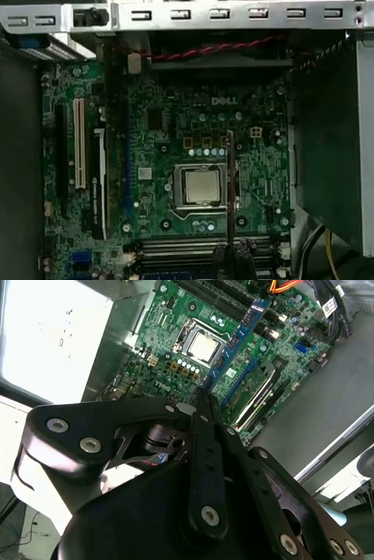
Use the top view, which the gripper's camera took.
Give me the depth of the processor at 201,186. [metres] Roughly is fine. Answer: Roughly 0.35 metres
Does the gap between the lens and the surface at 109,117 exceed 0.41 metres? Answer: No
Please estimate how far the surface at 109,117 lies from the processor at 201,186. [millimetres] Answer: Roughly 118 millimetres
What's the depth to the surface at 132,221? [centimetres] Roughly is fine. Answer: Roughly 36 centimetres
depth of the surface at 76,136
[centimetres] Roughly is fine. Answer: Roughly 35 centimetres
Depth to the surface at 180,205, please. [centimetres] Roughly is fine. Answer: Roughly 36 centimetres
